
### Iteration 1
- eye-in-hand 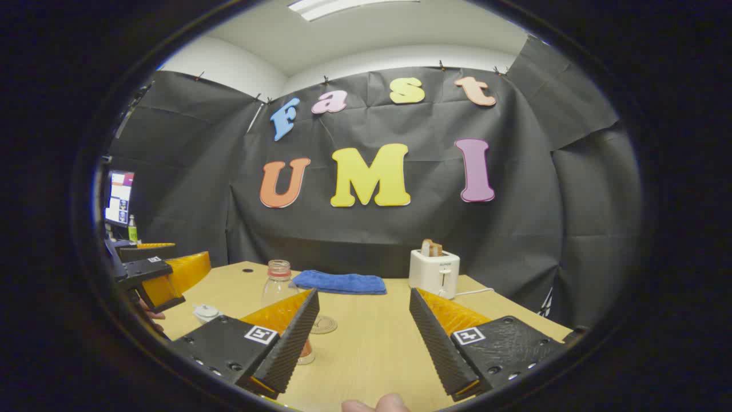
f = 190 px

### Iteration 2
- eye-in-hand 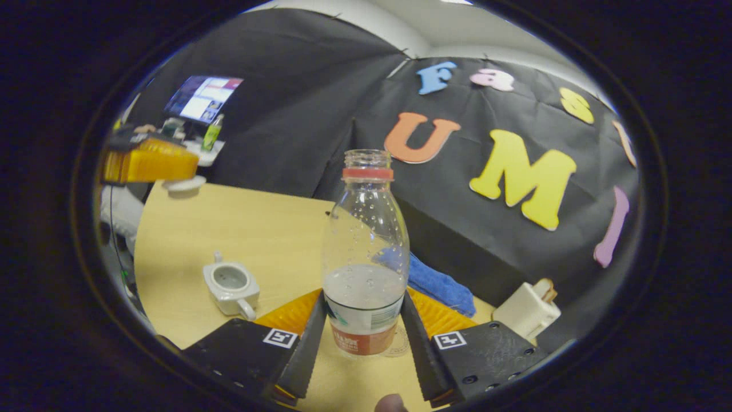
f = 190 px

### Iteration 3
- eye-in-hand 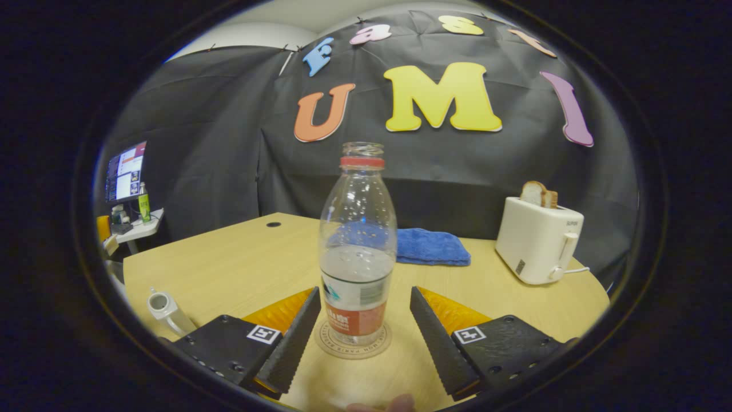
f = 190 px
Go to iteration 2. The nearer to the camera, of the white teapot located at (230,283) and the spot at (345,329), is the spot at (345,329).
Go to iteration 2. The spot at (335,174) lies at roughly 100.3 cm from the camera.
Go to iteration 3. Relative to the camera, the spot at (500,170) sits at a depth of 34.9 cm.
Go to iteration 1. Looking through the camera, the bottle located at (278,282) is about 19.3 cm away.
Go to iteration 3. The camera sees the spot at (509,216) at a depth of 32.0 cm.
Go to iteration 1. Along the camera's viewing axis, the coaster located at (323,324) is 37.4 cm out.
